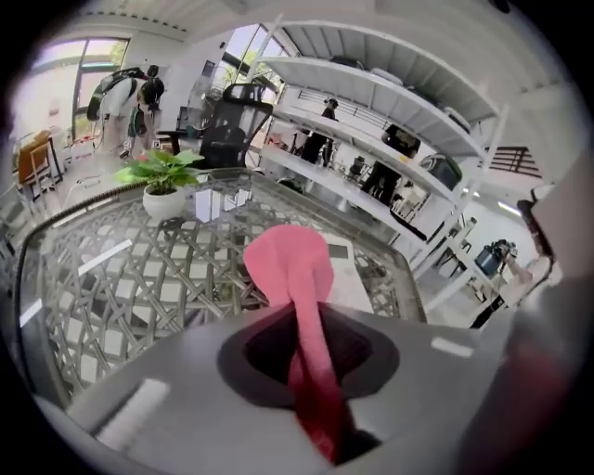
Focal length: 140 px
Q: In this image, which is closer: the calculator at (351, 284) or the spot at (414, 220)?
A: calculator at (351, 284)
Q: Tell me the distance from the viewpoint to the spot at (369, 235). Answer in mm.
A: 388
Q: Which object, the spot at (253, 216) or the spot at (386, 160), has more distance to the camera?
A: spot at (386, 160)
Q: Which object, the spot at (192, 317) or the spot at (375, 213), has more distance to the camera?
A: spot at (375, 213)
Q: The spot at (208, 294): more than 70 mm from the lens or not? (Y/N)
A: Y
